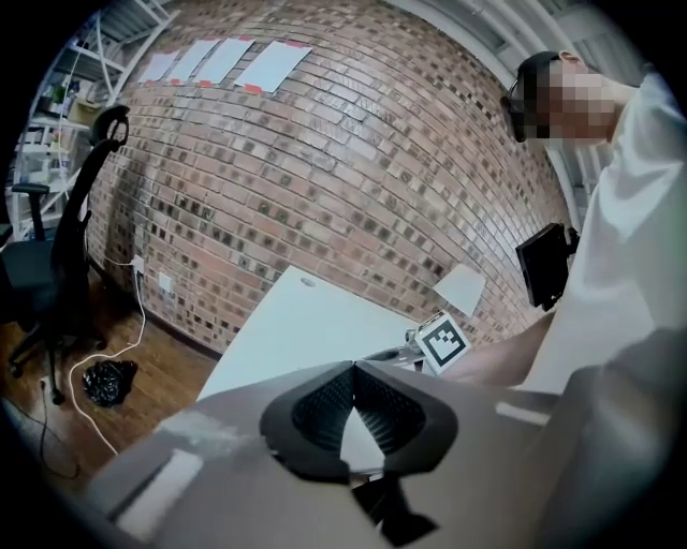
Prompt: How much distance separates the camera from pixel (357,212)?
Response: about 60.1 cm

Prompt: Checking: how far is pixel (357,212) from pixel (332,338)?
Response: about 46.7 cm

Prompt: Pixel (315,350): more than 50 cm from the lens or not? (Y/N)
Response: N

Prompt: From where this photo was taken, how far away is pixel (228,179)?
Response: about 48.7 cm

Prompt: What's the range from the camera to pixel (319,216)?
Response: about 58.9 cm

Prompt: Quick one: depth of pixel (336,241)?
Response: about 63.2 cm

